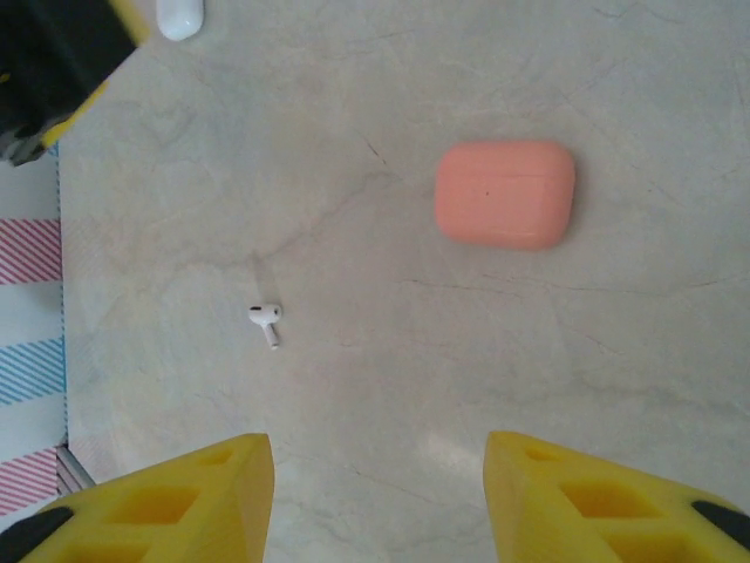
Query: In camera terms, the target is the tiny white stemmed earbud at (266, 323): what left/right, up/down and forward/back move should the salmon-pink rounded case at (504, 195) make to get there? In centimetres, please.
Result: 12.6 centimetres to the left, then 6.3 centimetres down, then 13.0 centimetres forward
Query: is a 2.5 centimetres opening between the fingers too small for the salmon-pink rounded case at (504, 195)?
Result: yep
